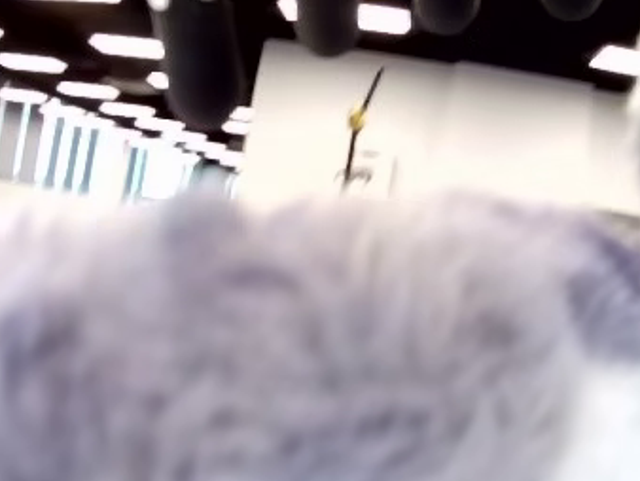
How far is it from the fur located at [258, 402] over to point [392, 470]? (in inches)
Answer: About 0.7 in
Estimate the distance that separates point [139, 326] and point [307, 230]. (in inches)
Answer: About 1.0 in
Please report how much more distance separates the camera from point [546, 430] than from the fur located at [258, 402]. (in inches)
Answer: About 1.0 in
